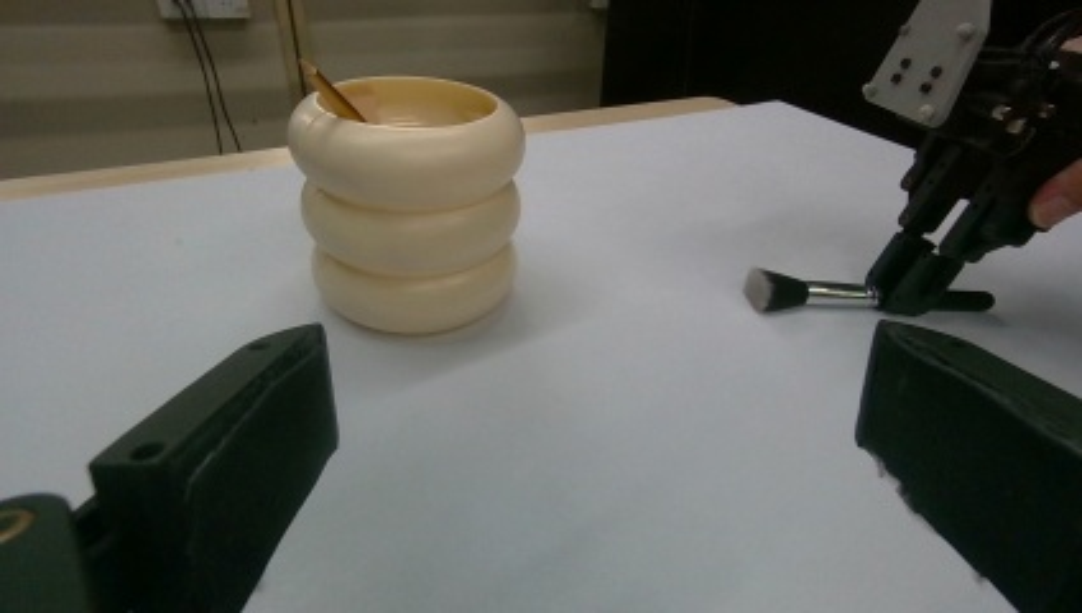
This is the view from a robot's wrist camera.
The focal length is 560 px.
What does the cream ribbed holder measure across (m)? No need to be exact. 0.10 m
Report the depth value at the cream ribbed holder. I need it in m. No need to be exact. 0.22 m
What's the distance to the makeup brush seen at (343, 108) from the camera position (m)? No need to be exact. 0.21 m
